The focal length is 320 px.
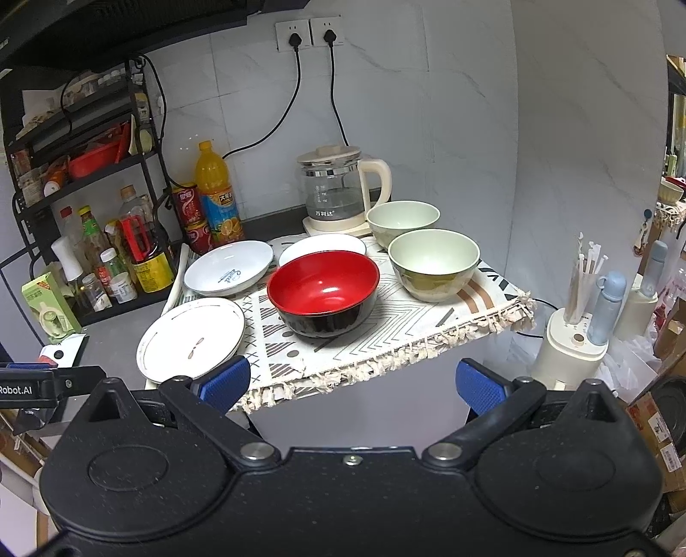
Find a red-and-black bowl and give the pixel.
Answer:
(324,291)

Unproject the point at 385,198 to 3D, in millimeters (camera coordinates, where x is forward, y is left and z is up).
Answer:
(701, -74, 189)

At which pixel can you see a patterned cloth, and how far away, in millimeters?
(343, 347), 457 millimeters

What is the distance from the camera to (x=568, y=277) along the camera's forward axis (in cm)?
96.1

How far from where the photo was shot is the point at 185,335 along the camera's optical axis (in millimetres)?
497

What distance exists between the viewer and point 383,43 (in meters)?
0.689

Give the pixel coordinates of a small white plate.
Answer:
[322,245]

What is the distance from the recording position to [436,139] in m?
0.893

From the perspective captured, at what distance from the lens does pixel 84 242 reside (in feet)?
1.805

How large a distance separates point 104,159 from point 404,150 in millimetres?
785

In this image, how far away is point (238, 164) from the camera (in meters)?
0.741

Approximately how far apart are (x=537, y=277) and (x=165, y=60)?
142.0 cm

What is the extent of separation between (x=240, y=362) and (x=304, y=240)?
0.591 meters

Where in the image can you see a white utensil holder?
[575,343]

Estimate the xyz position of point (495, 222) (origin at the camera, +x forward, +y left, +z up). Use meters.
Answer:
(1.147, -0.557, 0.235)

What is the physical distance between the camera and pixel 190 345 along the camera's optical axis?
479 mm

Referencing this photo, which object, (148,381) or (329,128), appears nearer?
(148,381)

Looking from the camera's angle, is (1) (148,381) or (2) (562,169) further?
(2) (562,169)

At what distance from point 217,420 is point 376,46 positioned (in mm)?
918

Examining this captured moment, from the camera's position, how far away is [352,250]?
659 millimetres

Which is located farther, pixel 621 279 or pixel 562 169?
pixel 562 169

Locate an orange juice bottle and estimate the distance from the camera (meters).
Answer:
(217, 197), 0.677 meters

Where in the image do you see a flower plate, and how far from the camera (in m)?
[191, 339], 0.492 m
